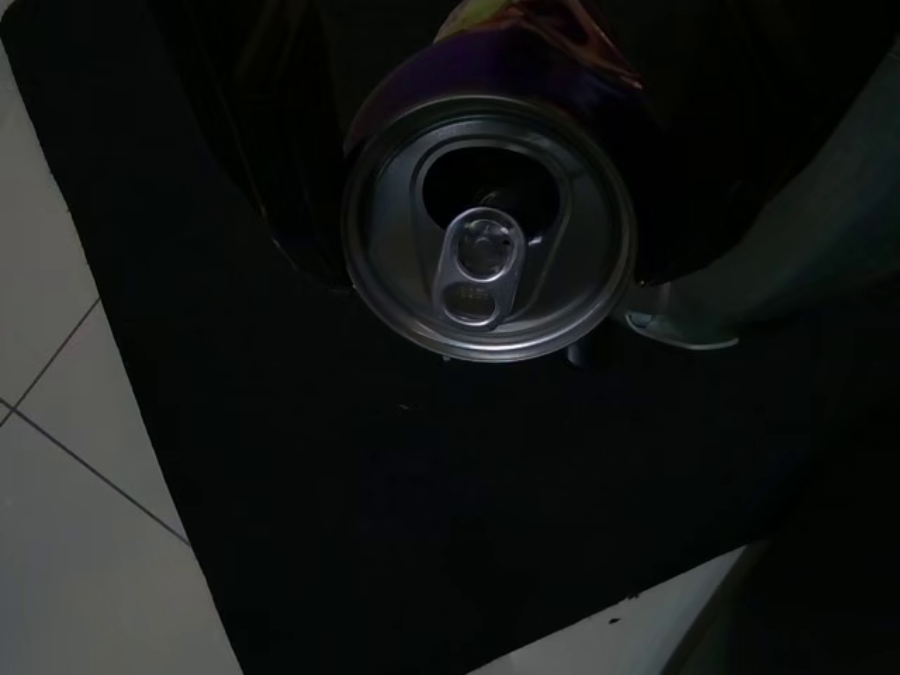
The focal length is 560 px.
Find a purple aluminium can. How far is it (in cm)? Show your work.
Position in the image: (488, 231)
Opposite edges: (352, 171), (624, 185)
Size in the image = sqrt((624 - 352)**2 + (185 - 171)**2) = 272 px
Physical size ~ 4.0 cm
Distance from the camera = focal length * physical size / size in the image = 560 * 4.0 / 272 = 8.2 cm
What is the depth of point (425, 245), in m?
0.089
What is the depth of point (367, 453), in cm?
60.1
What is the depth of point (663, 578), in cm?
59.8
